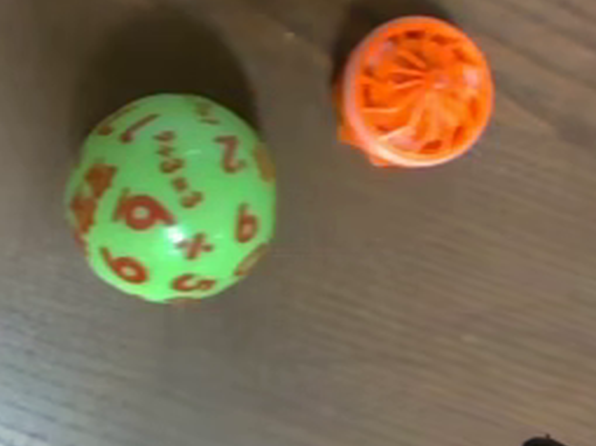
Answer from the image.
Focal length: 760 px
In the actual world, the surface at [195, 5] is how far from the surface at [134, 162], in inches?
Roughly 3.7 inches in a straight line.
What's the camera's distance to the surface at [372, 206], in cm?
Close to 29.7 centimeters.
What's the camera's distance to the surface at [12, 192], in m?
Somewhere near 0.260 meters.
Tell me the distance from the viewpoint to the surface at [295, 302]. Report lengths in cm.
Maybe 28.8 centimeters.
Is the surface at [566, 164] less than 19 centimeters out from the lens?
nope
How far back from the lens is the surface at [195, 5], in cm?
Roughly 27.9 centimeters.
